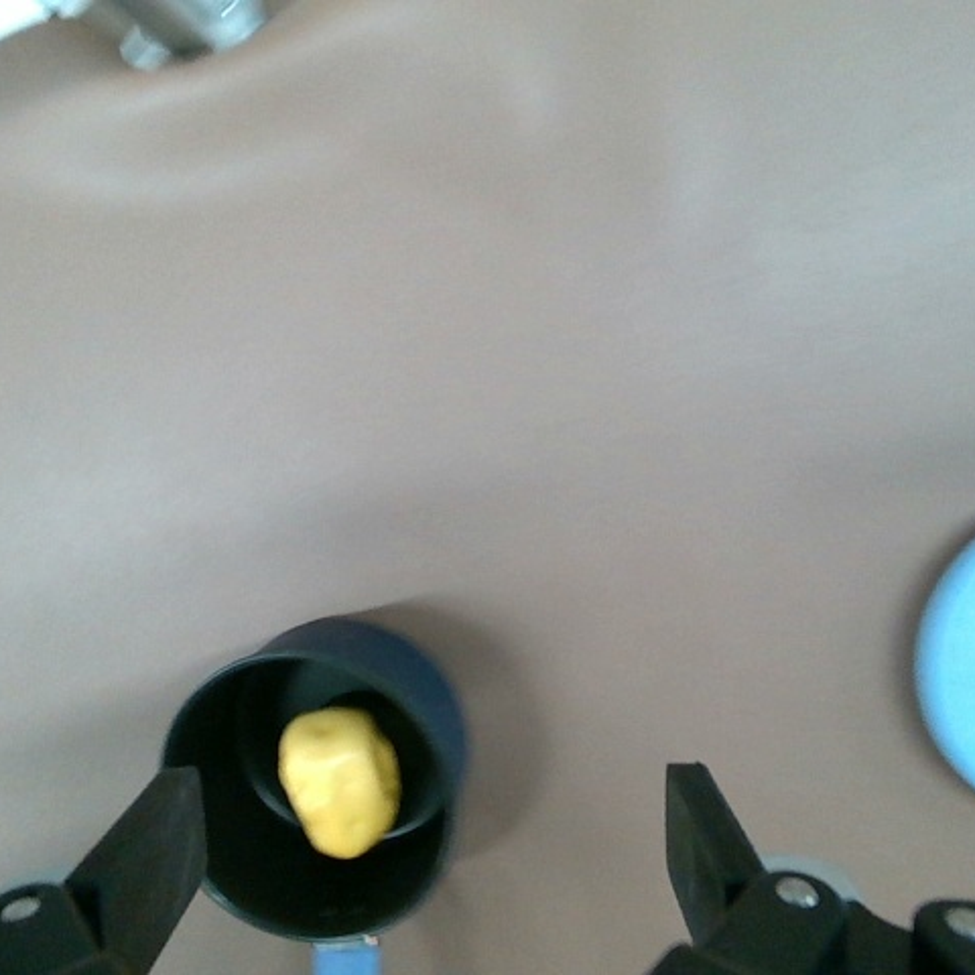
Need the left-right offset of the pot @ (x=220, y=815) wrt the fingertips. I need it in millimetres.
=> Left 149 millimetres.
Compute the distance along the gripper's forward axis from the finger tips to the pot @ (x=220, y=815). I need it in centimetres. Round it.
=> 30 centimetres.
